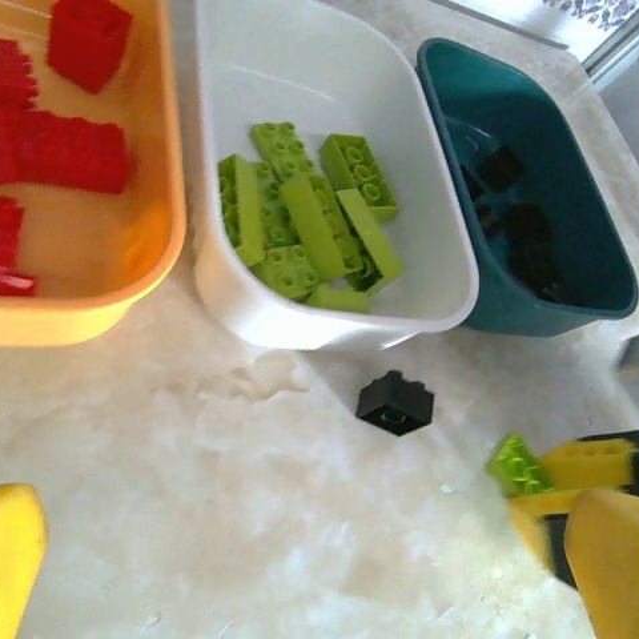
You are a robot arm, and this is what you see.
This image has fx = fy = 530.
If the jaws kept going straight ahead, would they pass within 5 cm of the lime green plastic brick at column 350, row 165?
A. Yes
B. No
A
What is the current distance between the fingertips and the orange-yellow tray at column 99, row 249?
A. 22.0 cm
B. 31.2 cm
A
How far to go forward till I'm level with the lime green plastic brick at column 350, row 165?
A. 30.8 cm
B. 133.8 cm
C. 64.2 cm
A
